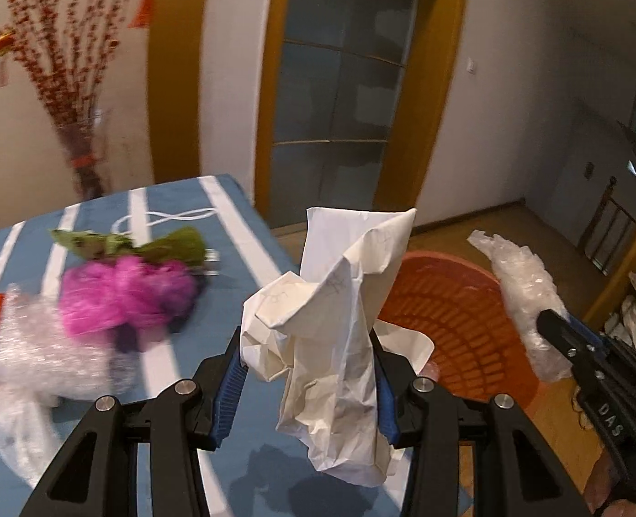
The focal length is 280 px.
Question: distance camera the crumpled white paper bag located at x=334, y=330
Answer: About 0.086 metres.

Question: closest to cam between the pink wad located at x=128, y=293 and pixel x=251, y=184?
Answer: The pink wad located at x=128, y=293.

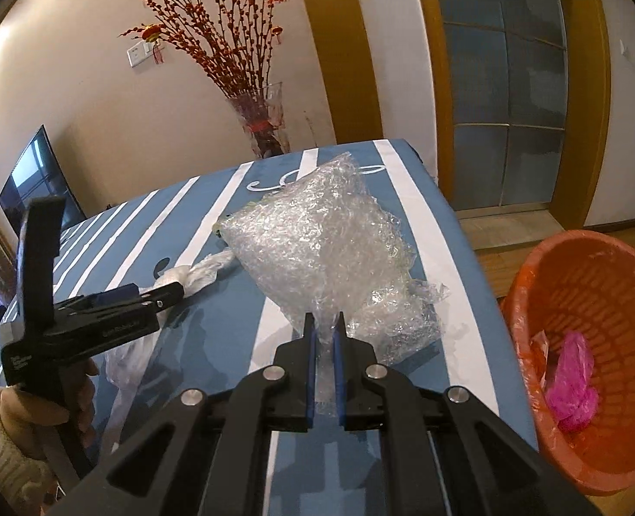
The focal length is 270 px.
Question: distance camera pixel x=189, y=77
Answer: About 0.689 metres.

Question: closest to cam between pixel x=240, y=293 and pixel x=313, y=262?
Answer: Pixel x=313, y=262.

